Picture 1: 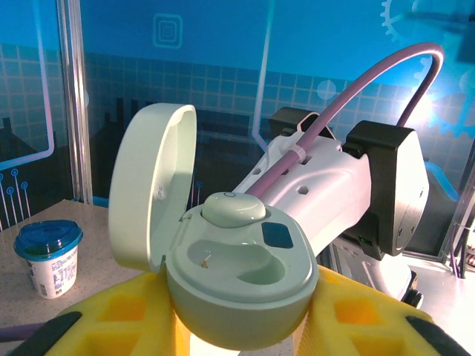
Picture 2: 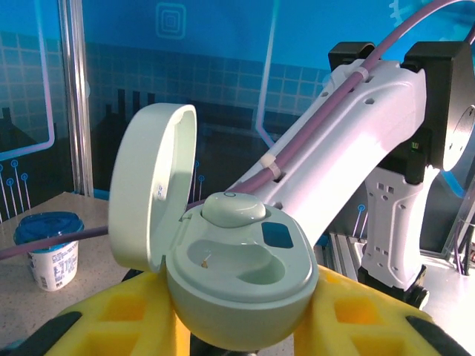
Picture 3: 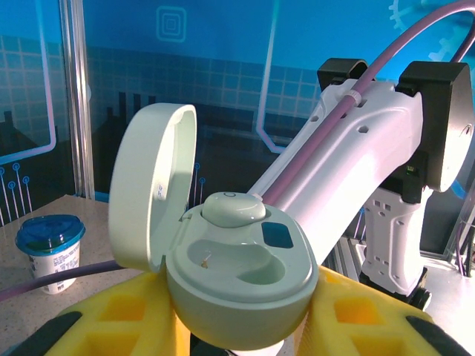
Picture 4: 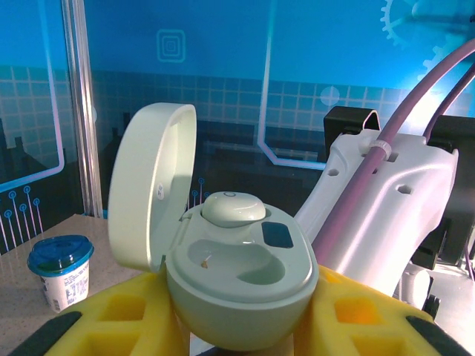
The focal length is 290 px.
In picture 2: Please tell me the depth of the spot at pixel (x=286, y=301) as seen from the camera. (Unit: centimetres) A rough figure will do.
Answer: 7
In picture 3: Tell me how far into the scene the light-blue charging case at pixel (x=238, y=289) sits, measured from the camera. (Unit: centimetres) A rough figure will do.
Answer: 7
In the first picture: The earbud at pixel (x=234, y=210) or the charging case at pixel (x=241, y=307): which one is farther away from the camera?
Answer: earbud
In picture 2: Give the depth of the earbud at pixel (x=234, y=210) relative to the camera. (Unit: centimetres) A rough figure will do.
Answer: 10
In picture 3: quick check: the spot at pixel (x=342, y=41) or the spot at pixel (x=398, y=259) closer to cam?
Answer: spot at pixel (x=398, y=259)
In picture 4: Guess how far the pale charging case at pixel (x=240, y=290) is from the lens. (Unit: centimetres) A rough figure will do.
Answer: 6
